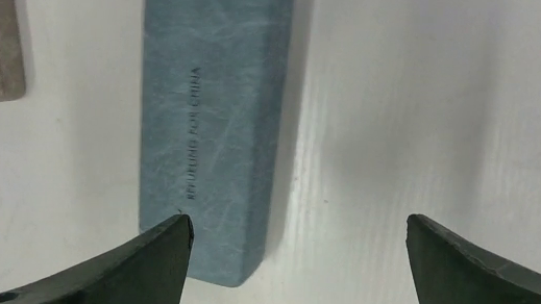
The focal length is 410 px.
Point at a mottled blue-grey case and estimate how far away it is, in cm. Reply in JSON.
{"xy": [218, 16], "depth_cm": 18.3}
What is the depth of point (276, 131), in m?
0.218
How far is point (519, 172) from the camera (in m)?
0.193
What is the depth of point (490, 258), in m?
0.101
